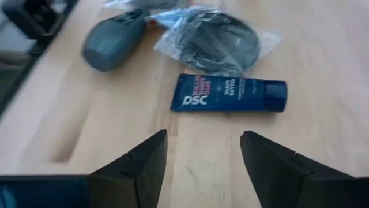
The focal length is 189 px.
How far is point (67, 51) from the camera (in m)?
0.237
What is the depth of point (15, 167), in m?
0.165
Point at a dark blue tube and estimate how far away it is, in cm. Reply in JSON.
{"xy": [227, 94], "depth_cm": 16.6}
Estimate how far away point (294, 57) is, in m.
0.211
